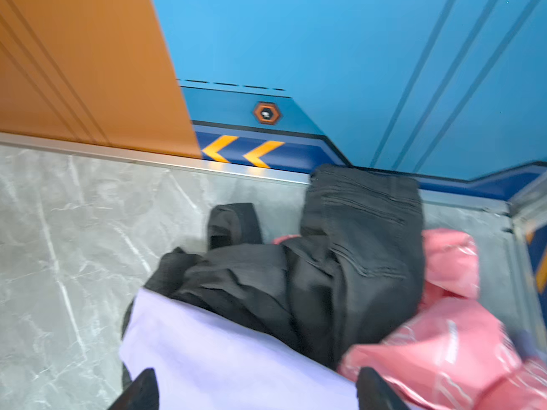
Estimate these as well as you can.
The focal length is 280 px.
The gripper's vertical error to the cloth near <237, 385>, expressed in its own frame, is 153 millimetres down.
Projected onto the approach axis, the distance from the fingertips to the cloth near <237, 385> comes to 106 millimetres.
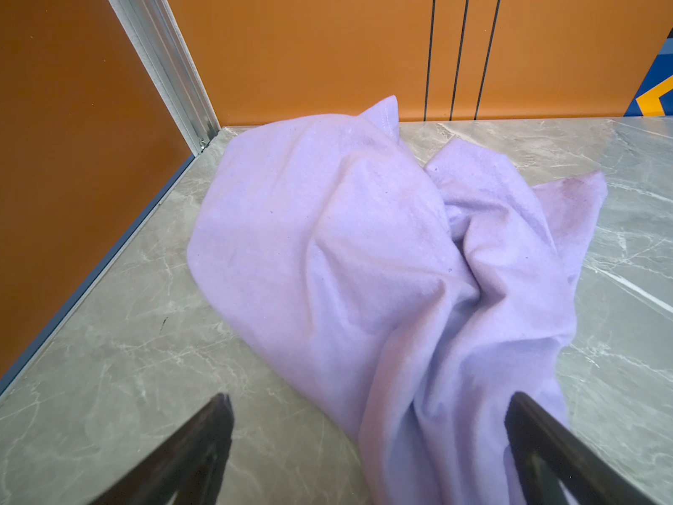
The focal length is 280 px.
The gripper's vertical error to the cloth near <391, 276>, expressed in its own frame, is 3 millimetres up.
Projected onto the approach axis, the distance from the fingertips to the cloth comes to 74 millimetres.
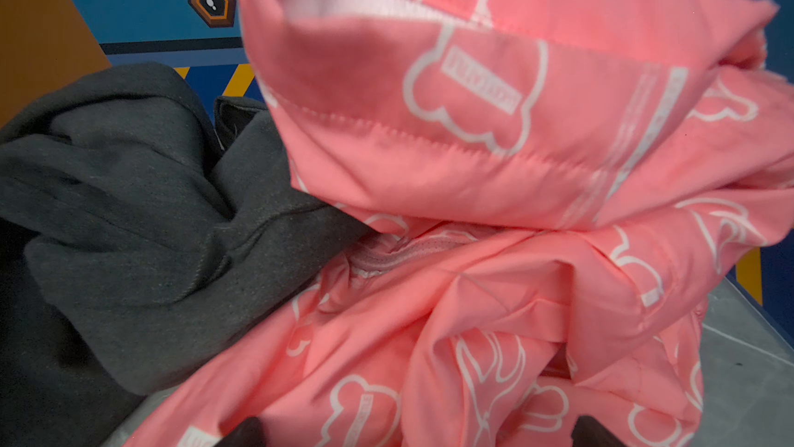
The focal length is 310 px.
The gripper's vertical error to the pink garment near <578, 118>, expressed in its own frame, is 81 millimetres up.
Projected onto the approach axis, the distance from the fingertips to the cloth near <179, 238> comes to 79 millimetres.
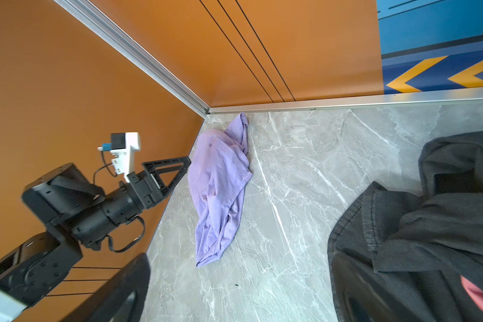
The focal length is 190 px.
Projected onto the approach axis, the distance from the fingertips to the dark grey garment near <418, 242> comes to 73 millimetres.
